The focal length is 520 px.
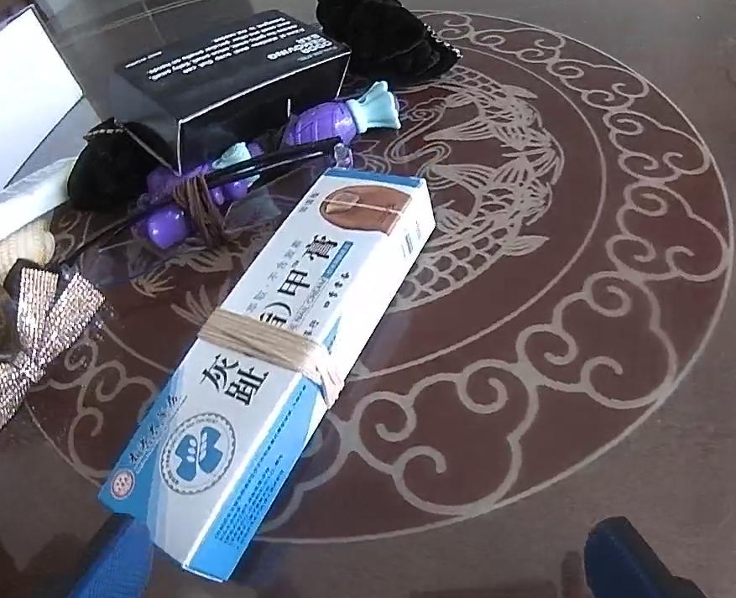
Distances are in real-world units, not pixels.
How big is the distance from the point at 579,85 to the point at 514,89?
1.28 inches

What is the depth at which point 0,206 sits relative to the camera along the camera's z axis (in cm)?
20.4

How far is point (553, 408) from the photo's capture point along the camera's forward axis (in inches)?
5.31

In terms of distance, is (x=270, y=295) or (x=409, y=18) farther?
(x=409, y=18)

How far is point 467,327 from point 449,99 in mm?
128

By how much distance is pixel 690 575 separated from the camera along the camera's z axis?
0.099 meters

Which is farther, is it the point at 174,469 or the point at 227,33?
the point at 227,33

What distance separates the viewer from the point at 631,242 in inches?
6.37

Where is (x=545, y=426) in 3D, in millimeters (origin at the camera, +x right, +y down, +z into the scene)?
(49, 34, 132)

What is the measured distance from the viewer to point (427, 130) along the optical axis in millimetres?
217

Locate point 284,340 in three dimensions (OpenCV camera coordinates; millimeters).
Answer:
(-22, 11, 137)

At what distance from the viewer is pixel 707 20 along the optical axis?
0.257 m

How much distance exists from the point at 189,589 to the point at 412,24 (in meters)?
0.240

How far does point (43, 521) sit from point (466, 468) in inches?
5.78

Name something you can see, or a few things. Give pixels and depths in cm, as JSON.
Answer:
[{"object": "long blue-and-white box", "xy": [328, 277], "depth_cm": 14.7}]

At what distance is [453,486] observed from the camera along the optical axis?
5.05 inches

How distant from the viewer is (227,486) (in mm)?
115

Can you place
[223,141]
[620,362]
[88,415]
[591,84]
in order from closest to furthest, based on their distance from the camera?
[620,362], [88,415], [223,141], [591,84]
